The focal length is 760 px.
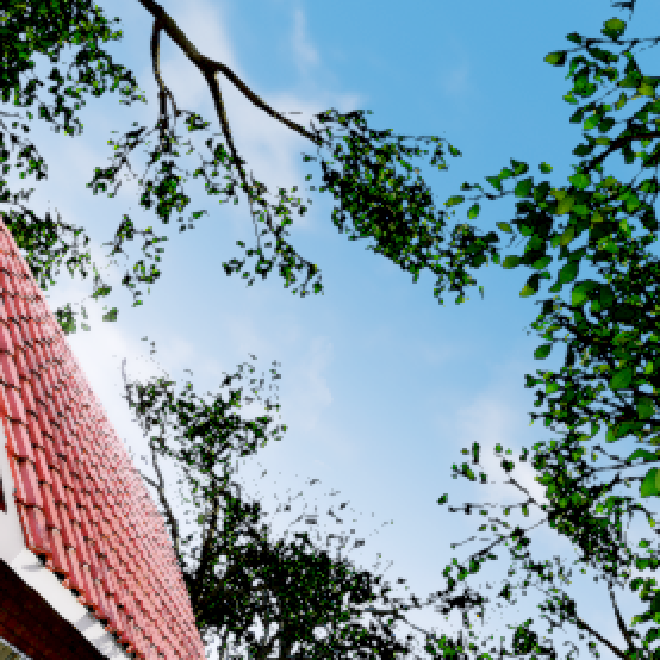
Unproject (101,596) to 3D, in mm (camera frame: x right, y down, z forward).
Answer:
(-2762, 3204, 9426)

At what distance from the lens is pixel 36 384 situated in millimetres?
9937

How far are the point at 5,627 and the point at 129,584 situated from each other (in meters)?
2.84

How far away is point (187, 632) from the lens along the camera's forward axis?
17074 mm

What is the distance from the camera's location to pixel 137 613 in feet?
37.5

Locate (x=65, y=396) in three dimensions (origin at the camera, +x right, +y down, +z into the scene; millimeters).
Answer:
(-4039, 991, 11802)

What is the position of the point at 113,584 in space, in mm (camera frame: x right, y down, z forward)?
(-2934, 3430, 10558)

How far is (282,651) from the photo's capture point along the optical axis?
54.5 m

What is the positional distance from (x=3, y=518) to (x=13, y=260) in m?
5.54

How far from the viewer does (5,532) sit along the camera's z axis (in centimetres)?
744

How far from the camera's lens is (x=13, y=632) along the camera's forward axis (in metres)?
9.09

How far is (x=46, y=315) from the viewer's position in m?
13.3

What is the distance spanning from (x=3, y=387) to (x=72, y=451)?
2.86m

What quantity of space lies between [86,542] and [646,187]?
8.02 m

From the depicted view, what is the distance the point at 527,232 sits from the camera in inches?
178

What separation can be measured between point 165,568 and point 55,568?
10.0 meters

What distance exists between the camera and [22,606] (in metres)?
8.99
